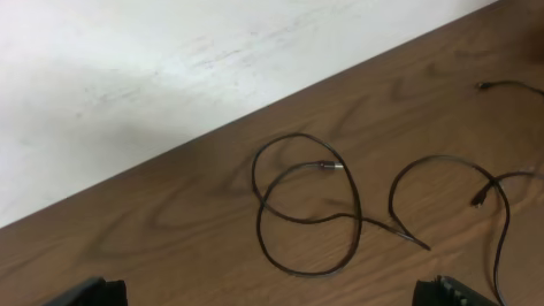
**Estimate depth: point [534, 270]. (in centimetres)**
48.8 centimetres

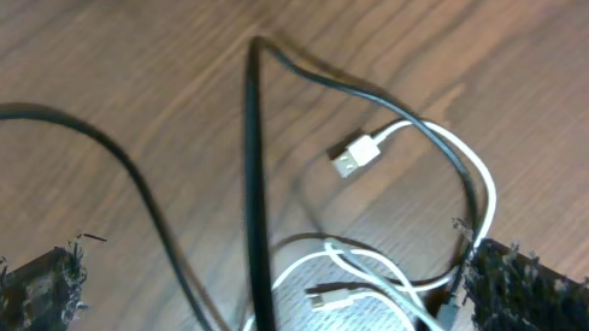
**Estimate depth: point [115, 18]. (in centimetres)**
20.2 centimetres

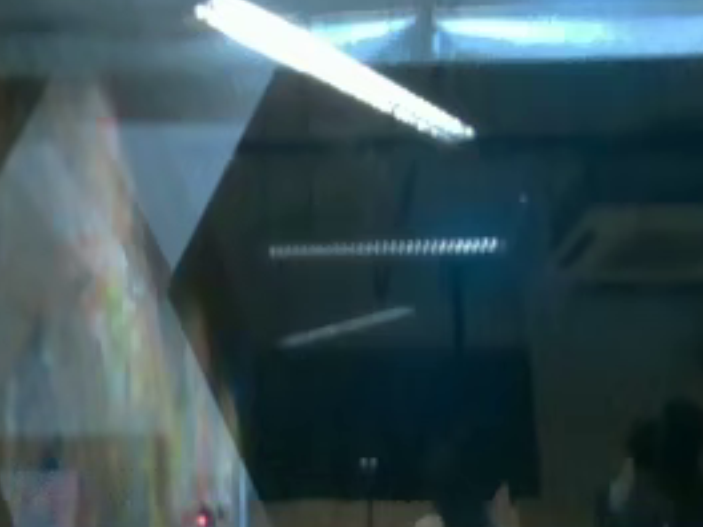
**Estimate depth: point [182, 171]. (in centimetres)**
75.4 centimetres

